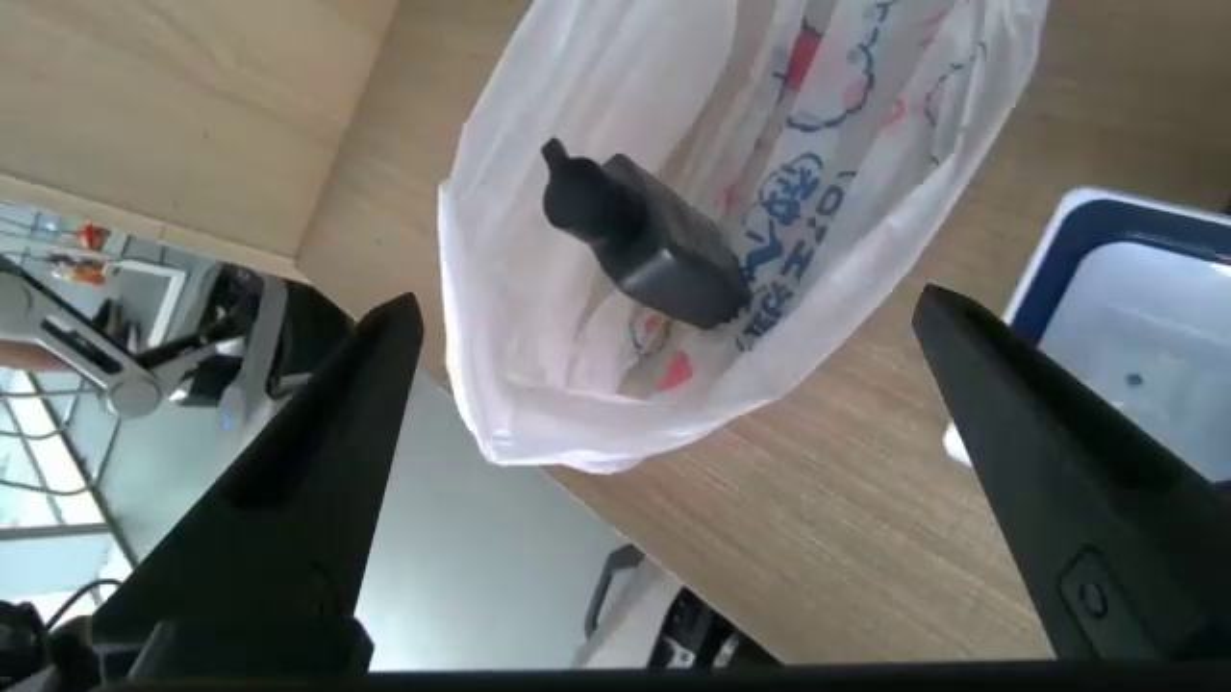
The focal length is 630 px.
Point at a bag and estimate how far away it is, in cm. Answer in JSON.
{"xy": [577, 412], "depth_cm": 30.8}
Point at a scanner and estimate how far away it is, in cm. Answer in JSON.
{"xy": [674, 254], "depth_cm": 27.1}
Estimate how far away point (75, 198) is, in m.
0.477
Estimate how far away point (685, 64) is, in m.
0.351
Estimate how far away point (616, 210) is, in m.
0.256
